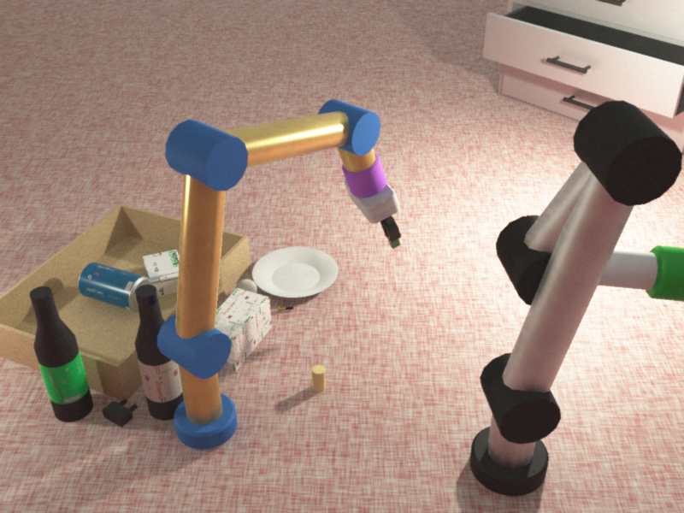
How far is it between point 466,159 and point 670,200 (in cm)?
47.4

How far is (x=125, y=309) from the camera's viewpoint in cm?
143.4

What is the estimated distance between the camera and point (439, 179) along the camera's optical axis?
5.991 feet

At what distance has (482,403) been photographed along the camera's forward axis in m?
1.239

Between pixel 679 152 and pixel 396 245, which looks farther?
pixel 396 245

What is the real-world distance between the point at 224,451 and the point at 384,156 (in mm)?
975

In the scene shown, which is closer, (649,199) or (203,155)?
(649,199)

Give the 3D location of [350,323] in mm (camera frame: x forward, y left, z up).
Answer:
(1402, -15, -120)

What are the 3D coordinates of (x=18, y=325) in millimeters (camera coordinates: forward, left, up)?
(1401, 580, -123)

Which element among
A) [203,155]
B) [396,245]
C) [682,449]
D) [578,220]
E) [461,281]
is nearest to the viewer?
[578,220]

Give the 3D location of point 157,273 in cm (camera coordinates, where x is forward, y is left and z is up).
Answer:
(146.3, 34.5, -3.1)

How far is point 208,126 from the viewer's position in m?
0.976

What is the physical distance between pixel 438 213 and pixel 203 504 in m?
0.860

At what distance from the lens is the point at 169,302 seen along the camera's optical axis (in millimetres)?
1452

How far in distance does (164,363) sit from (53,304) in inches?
7.03

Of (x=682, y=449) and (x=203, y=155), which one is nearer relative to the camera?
(x=203, y=155)

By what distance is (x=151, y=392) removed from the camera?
118.1cm

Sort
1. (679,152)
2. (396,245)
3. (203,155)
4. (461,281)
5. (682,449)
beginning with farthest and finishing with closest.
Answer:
(461,281) → (396,245) → (682,449) → (203,155) → (679,152)

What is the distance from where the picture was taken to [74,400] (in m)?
1.192

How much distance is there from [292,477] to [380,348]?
30.7 centimetres

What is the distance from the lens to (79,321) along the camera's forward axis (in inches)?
55.39

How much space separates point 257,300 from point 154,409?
0.258m

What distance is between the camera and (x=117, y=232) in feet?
5.267
